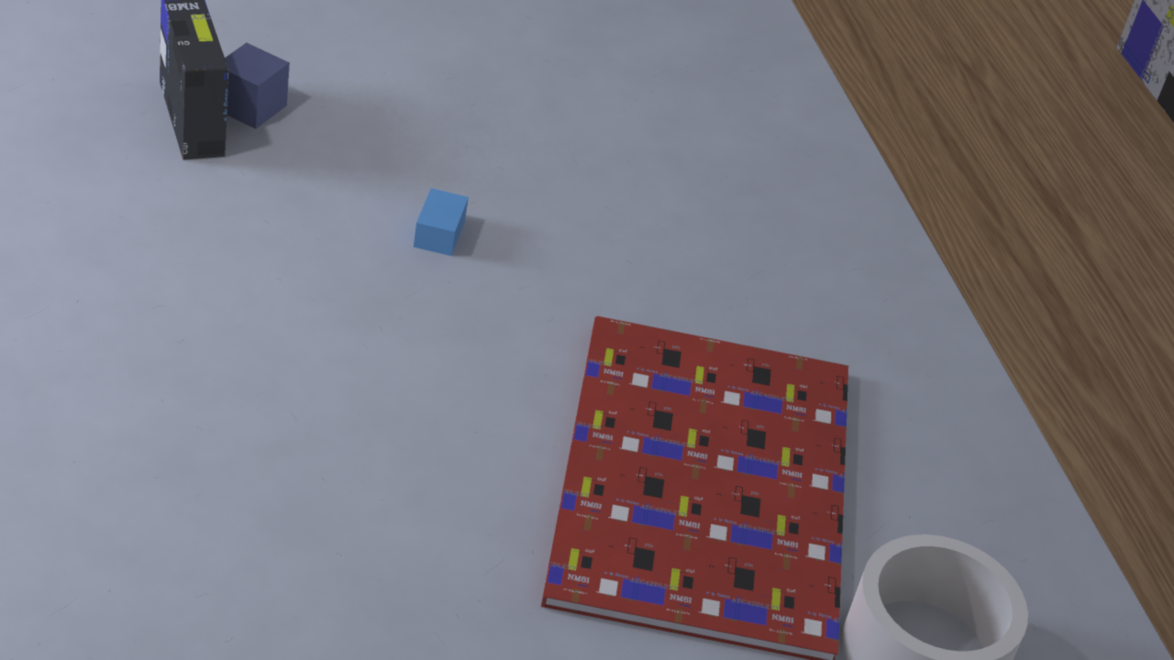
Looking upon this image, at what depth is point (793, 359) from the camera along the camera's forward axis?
1.311m

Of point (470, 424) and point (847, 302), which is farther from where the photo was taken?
point (847, 302)

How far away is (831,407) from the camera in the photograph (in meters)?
1.282

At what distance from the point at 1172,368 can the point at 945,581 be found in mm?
1394

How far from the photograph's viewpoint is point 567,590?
1.133 meters

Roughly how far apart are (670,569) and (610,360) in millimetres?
175

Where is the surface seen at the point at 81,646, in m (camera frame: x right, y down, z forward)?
(-0.267, 0.167, 1.065)

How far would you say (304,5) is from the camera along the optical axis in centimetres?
154.8

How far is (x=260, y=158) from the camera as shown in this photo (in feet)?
4.588

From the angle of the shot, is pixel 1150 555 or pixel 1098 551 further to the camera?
pixel 1150 555

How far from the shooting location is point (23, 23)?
58.04 inches

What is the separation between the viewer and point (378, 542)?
1151 mm

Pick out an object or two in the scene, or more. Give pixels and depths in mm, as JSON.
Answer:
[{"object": "book", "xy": [704, 491], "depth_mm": 1208}]

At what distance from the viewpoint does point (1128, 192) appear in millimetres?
2728

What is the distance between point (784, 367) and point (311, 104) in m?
0.404

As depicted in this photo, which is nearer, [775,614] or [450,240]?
[775,614]

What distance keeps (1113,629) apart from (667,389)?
30.6cm

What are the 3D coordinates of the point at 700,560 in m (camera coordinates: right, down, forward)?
(0.065, 0.133, 1.166)
